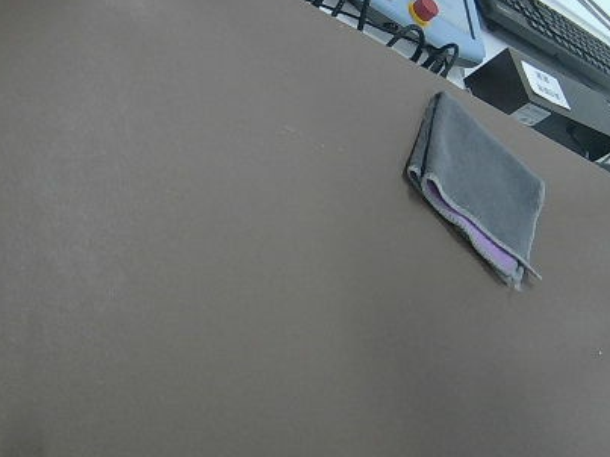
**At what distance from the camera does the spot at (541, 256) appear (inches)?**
23.2 inches.

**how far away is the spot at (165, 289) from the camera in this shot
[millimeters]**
332 millimeters.

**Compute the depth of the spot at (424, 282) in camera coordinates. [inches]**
18.5 inches.

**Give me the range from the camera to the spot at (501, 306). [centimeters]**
51.6 centimeters.

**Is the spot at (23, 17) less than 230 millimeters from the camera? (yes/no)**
No.

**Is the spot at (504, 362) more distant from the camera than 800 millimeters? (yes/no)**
No.

